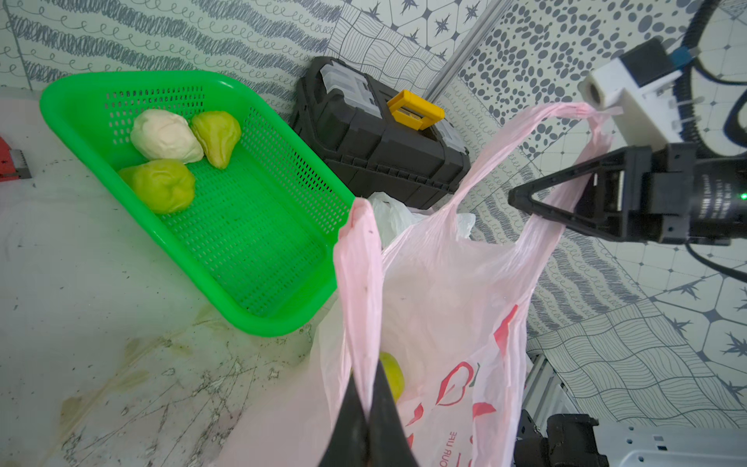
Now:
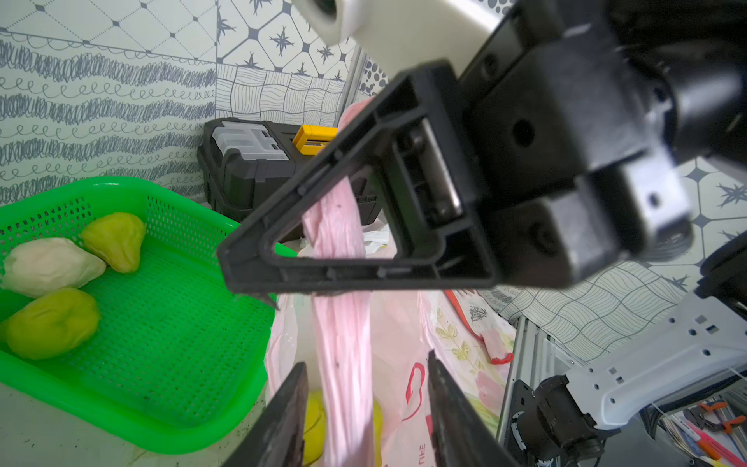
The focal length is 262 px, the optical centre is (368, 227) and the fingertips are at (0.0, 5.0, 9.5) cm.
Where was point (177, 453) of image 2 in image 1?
[236, 327]
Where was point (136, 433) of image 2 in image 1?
[214, 294]
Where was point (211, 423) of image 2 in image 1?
[262, 321]
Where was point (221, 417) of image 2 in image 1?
[269, 321]
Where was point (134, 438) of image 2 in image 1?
[211, 297]
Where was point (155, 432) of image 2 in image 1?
[227, 301]
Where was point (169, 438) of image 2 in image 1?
[234, 312]
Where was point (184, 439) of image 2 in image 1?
[243, 319]
